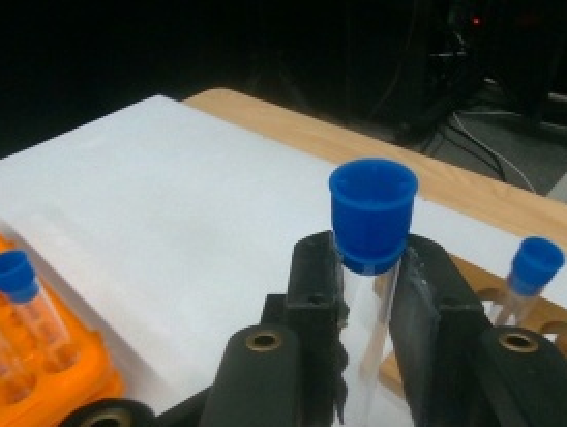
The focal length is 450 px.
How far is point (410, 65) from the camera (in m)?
1.510
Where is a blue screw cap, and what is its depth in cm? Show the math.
Location: (539, 262)
Edge pixels: (522, 293), (548, 241)
Span in pixels = sqrt((548 - 522)^2 + (293 - 241)^2) = 58 px
True span ≈ 2.2 cm
Distance from the camera = focal length * true span / span in pixels = 450 * 2.2 / 58 = 17.1 cm
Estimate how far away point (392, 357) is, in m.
0.259
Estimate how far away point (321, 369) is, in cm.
7.8
